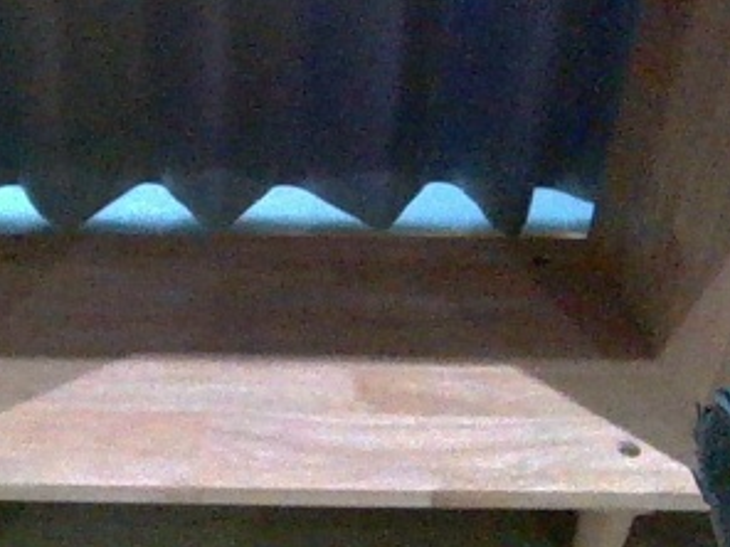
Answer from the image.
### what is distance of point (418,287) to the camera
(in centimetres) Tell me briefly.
Maybe 81.3 centimetres.

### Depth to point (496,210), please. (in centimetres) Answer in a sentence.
That's 84.6 centimetres.

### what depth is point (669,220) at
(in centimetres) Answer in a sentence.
The camera is 70.1 centimetres from point (669,220).

